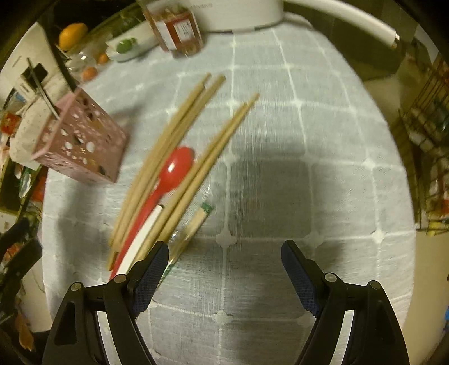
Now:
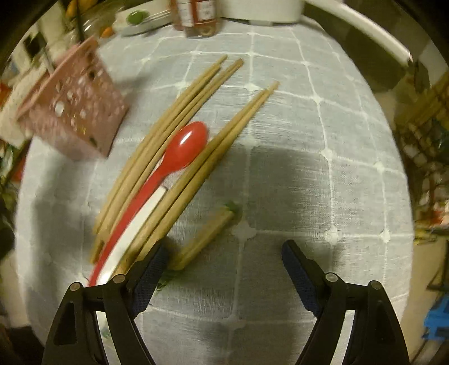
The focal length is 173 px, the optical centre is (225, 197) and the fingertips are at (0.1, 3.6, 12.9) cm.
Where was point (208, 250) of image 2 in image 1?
[198, 255]
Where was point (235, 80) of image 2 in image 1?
[218, 98]
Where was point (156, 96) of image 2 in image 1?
[150, 123]
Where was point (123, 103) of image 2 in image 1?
[123, 133]
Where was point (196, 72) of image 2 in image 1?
[183, 95]
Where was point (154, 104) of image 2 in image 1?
[149, 131]
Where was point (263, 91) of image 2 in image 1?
[242, 106]
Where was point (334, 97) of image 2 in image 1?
[317, 97]
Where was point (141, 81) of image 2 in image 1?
[137, 110]
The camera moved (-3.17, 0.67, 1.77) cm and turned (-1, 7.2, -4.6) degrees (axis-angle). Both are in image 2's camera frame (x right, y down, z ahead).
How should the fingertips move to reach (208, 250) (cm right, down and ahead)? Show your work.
Match in image 1: (198, 255)
Lens distortion: small
Corrected for the turn = (198, 255) rotated by (1, -7.2, 4.6) degrees = (171, 250)
Shift in x = 171 - 208 = -37 px
Pixels from centre = 171 - 225 = -54 px
Depth = (focal length × move right - pixels from centre × move ahead) / shift = (173 × (-3.17) - (-54) × 1.77) / (-37) = (-548.41 - (-95.58)) / (-37) = -452.83 / (-37) = 12.2 cm
Right of the camera ≈ -1.3 cm
Down from the camera ≈ 3.9 cm
Offset = (right, down, depth) - fingertips = (-1.3, 3.9, 12.2) - (0.1, 3.6, 12.9) = (-1.4, 0.3, -0.7) cm
Between the fingers? yes
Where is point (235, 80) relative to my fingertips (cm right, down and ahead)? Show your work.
Match in image 1: (218, 98)
Lens distortion: too large to triangulate
Depth by eye ≈ 15.2 cm
Right of the camera ≈ 1.0 cm
Down from the camera ≈ -12.2 cm
Offset = (right, down, depth) - fingertips = (1.0, -12.2, 15.2) - (0.1, 3.6, 12.9) = (0.9, -15.8, 2.3) cm
Between the fingers? no
